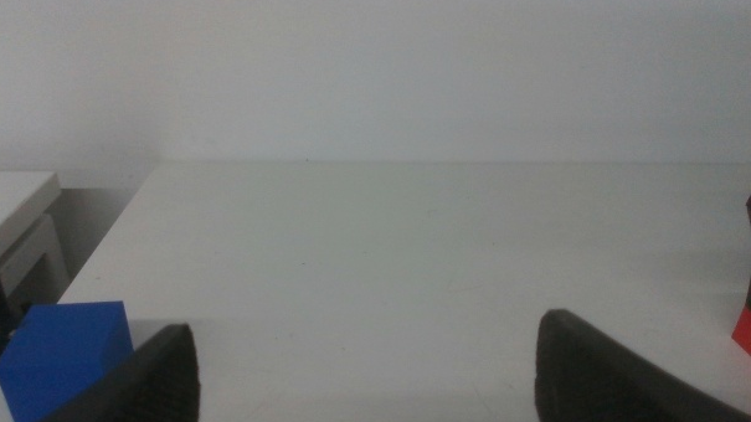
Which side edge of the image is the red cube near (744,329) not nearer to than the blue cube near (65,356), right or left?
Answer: left
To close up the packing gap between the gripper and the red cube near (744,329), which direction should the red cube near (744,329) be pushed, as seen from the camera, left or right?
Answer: left
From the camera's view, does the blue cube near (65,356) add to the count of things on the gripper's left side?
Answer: yes
